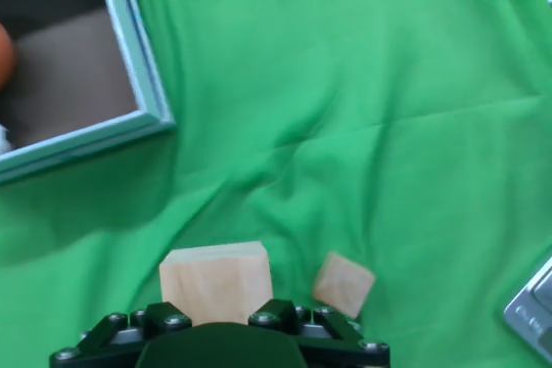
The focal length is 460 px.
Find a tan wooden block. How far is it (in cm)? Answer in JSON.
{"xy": [343, 280], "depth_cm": 30.9}
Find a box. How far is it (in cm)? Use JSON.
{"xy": [83, 102], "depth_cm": 33.6}
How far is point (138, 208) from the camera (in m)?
0.338
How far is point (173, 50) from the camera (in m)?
0.337
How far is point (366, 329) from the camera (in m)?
0.337
